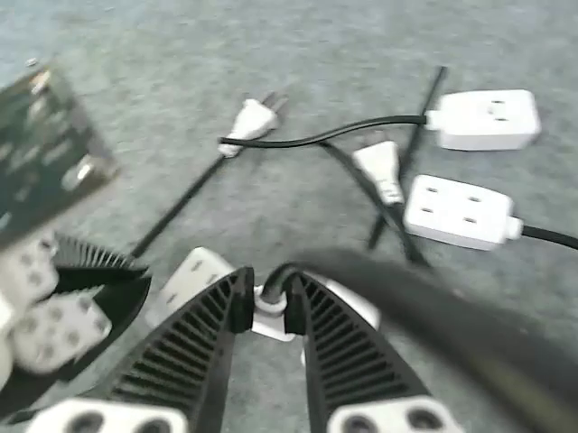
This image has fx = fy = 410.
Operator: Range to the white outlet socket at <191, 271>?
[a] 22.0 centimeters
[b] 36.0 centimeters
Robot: [a] 22.0 centimeters
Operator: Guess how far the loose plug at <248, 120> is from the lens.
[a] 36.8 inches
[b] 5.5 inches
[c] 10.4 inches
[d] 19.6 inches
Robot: [c] 10.4 inches
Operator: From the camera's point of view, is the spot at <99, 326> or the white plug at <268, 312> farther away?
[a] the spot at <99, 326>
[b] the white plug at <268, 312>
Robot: [a] the spot at <99, 326>
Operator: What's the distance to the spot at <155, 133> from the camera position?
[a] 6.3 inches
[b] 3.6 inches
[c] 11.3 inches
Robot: [c] 11.3 inches
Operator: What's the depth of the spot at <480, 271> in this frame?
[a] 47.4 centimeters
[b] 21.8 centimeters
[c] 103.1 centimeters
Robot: [b] 21.8 centimeters
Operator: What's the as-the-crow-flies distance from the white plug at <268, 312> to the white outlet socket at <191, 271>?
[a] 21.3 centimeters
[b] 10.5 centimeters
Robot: [b] 10.5 centimeters
